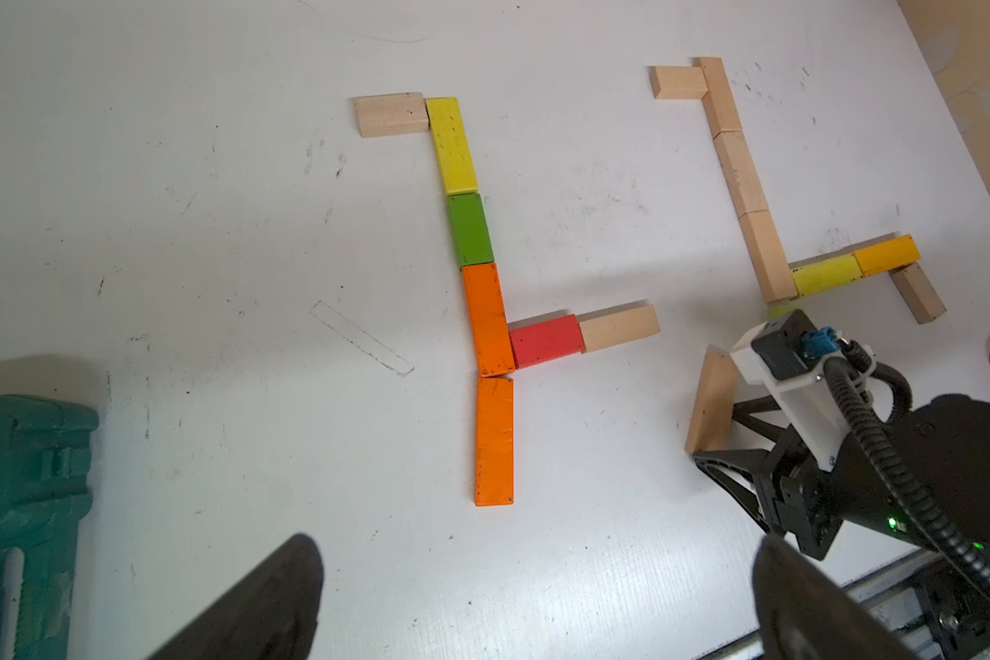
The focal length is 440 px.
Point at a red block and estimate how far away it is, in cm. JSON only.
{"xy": [542, 342], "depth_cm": 36.0}
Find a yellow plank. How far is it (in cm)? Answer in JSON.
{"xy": [442, 106], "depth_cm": 39.7}
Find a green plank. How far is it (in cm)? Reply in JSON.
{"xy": [472, 244], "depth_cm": 36.9}
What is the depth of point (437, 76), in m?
0.42
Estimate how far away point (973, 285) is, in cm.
51.2
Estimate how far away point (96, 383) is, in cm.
29.5
